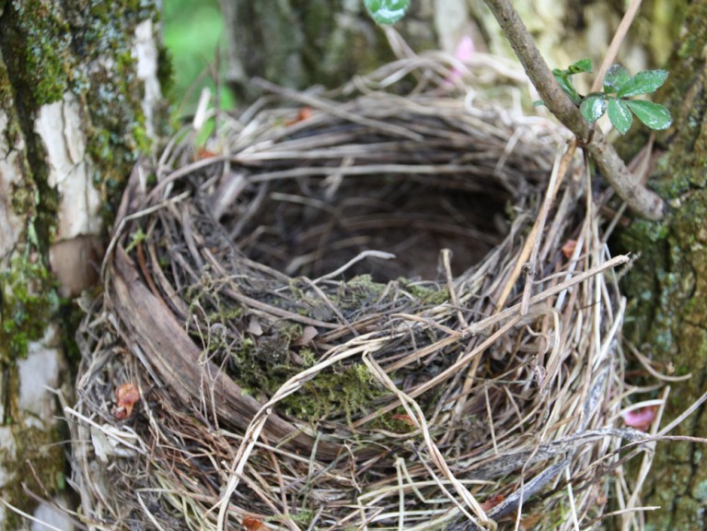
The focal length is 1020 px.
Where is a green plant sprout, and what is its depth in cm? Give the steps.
Location: (618, 96)
Opposite edges: (552, 74), (669, 112)
Size in the image = √((669 − 552)² + (112 − 74)²) = 123 px
Real size ≈ 3.1 cm
Depth = focal length × real size / size in the image = 1020 × 3.1 / 123 = 25.7 cm
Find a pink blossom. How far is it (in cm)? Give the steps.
Location: (462, 57)
Opposite edges: (450, 84), (469, 37)
Size in the image = √((469 − 450)² + (84 − 37)²) = 51 px
Real size ≈ 1.9 cm
Depth = focal length × real size / size in the image = 1020 × 1.9 / 51 = 38.0 cm
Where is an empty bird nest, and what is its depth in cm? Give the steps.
Location: (357, 324)
Opposite edges: (81, 365), (615, 287)
Size in the image = √((615 − 81)² + (365 − 287)²) = 540 px
Real size ≈ 14.6 cm
Depth = focal length × real size / size in the image = 1020 × 14.6 / 540 = 27.6 cm
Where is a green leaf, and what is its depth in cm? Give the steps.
Location: (643, 83)
Opposite edges: (616, 94), (666, 74)
Size in the image = √((666 − 616)² + (94 − 74)²) = 54 px
Real size ≈ 1.4 cm
Depth = focal length × real size / size in the image = 1020 × 1.4 / 54 = 26.4 cm
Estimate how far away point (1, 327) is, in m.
0.274
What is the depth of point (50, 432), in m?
0.287
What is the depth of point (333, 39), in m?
0.393
